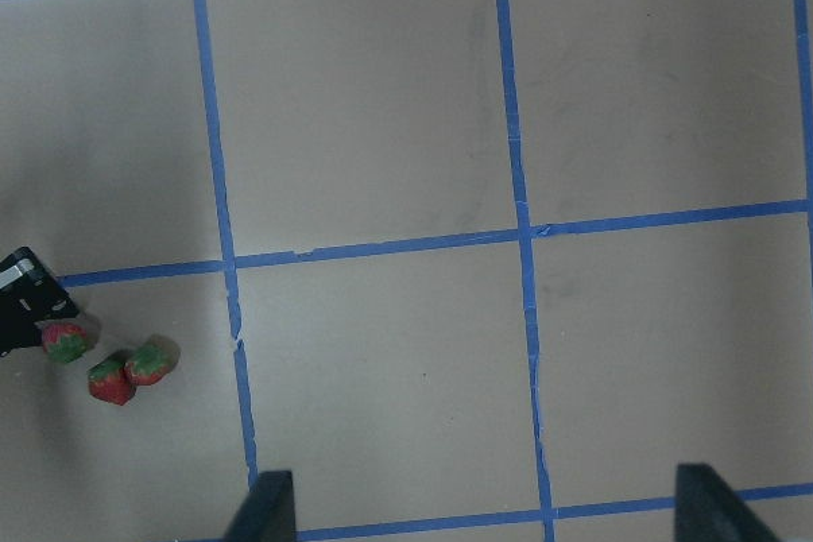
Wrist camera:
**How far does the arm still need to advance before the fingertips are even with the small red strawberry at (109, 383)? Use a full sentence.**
The approach-axis offset between the TCP and the small red strawberry at (109, 383) is 32.8 cm.

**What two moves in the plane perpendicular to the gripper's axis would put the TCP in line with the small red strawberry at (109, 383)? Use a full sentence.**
It's 27.3 cm to the left and 7.8 cm down in the gripper's frame.

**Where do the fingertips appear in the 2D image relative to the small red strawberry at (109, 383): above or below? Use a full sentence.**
In the 2D image, the fingertips are below the small red strawberry at (109, 383).

